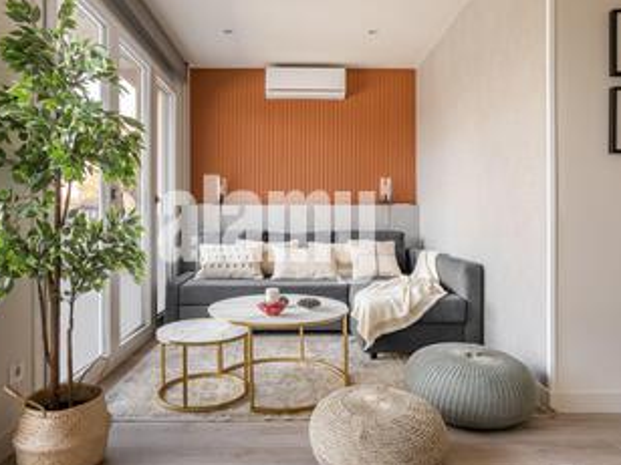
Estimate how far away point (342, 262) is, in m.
4.512
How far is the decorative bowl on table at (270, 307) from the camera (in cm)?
250.4
